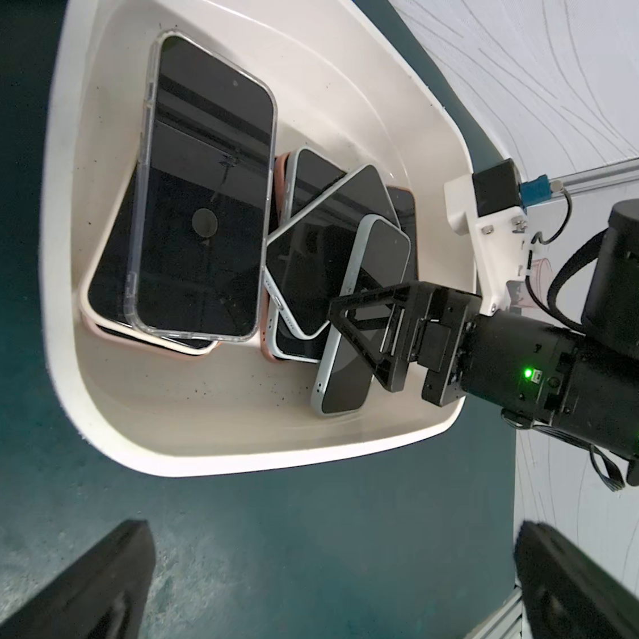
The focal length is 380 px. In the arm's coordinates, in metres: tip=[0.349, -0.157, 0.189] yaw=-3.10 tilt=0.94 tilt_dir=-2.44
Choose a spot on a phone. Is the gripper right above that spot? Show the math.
Phone: pixel (192, 294)
Where the gripper would land: (166, 464)
Offset right in the picture ≈ 0.030 m
Offset up in the picture ≈ 0.074 m
Picture right, in the arm's axes = (cos(yaw), sin(yaw)) = (cos(-3.10), sin(-3.10)) = (-0.999, -0.042)
Picture up, in the arm's axes = (-sin(yaw), cos(yaw)) = (0.042, -0.999)
Move = offset right × picture right + offset up × picture up = 0.030 × (-0.999, -0.042) + 0.074 × (0.042, -0.999) = (-0.027, -0.075) m
Target = tip + move = (0.349, -0.157) + (-0.027, -0.075) = (0.322, -0.232) m
Distance to move = √((-0.027)² + (-0.075)²) = 0.080 m
Lined up (within 0.02 m)? 0.080 ≥ 0.02, so no
